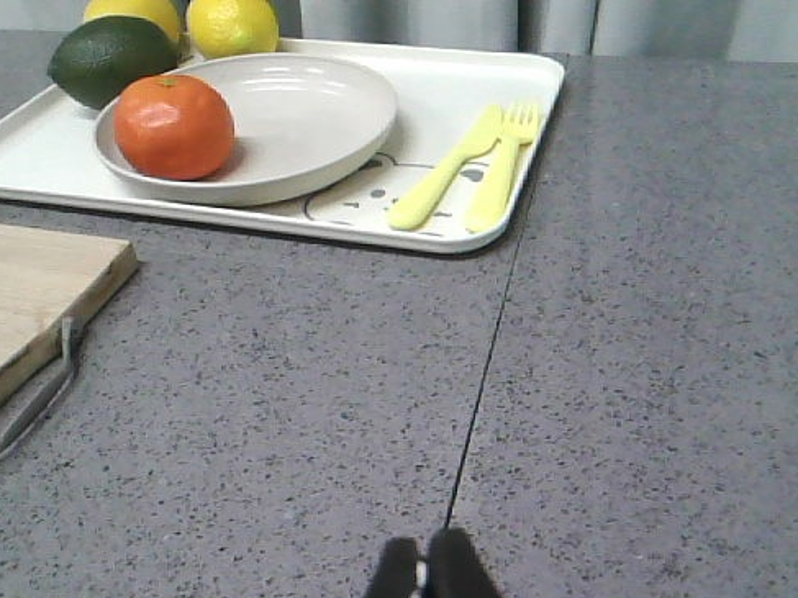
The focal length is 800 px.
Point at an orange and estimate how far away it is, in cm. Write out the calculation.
Position in the image: (172, 122)
Edge pixels: (113, 126), (233, 126)
Apparent span = 233 - 113 = 120 px
Real span: about 6.9 cm
Distance = focal length * real span / apparent span = 800 * 6.9 / 120 = 46.0 cm
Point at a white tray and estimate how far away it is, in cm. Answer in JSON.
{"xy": [35, 156], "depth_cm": 55.9}
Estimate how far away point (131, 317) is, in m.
0.421
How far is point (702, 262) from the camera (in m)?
0.437
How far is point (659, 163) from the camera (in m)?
0.520
